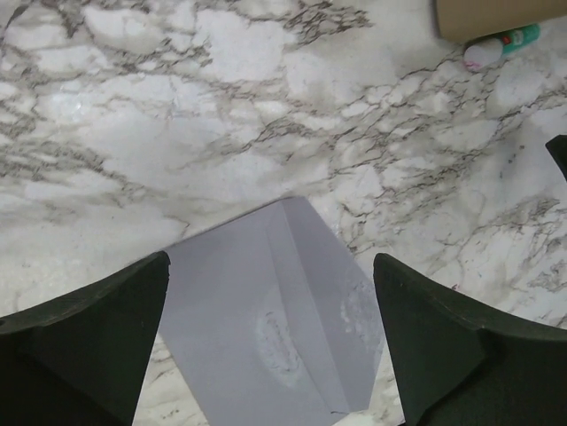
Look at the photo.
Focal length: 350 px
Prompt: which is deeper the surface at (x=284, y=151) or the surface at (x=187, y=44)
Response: surface at (x=284, y=151)

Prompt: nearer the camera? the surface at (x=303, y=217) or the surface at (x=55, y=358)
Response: surface at (x=55, y=358)

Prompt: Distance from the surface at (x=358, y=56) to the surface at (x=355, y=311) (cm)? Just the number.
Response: 20.6

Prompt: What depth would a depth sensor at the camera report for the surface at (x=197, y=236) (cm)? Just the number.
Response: 23.2

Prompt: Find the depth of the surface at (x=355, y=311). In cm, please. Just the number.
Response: 30.3

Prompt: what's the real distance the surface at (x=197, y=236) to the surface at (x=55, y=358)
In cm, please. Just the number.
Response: 15.8

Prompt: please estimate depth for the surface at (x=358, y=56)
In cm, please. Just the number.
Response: 25.2

